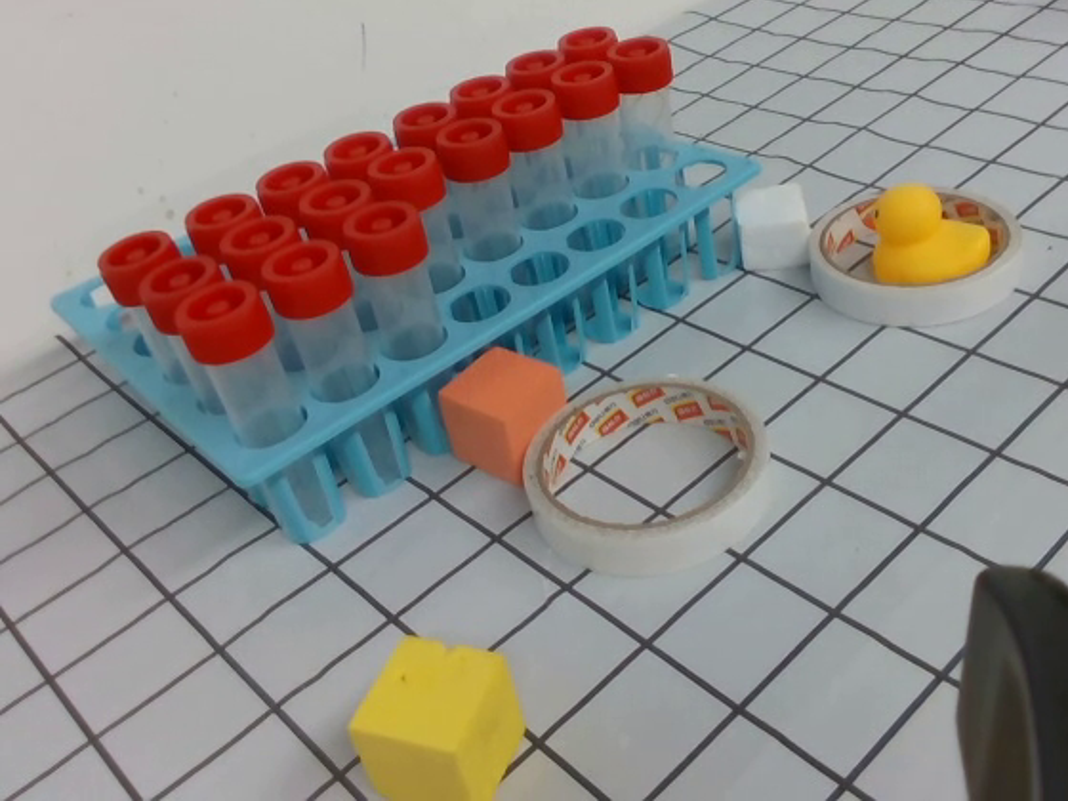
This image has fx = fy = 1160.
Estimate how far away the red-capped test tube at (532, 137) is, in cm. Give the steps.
True size ≈ 6.1 cm
Endpoints: (520, 89), (555, 226)
Size in the image = sqrt((555 - 520)^2 + (226 - 89)^2) = 141 px
Depth = focal length * true size / size in the image = 1160 * 6.1 / 141 = 50.2 cm
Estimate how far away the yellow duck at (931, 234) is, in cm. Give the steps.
True size ≈ 4.7 cm
Endpoints: (878, 234), (986, 234)
Size in the image = 986 - 878 = 108 px
Depth = focal length * true size / size in the image = 1160 * 4.7 / 108 = 50.5 cm
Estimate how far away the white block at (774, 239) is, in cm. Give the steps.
True size ≈ 3.9 cm
Endpoints: (768, 188), (778, 267)
Size in the image = sqrt((778 - 768)^2 + (267 - 188)^2) = 80 px
Depth = focal length * true size / size in the image = 1160 * 3.9 / 80 = 56.5 cm
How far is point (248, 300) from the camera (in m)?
0.39
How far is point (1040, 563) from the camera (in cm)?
38.2
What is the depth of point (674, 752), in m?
0.34
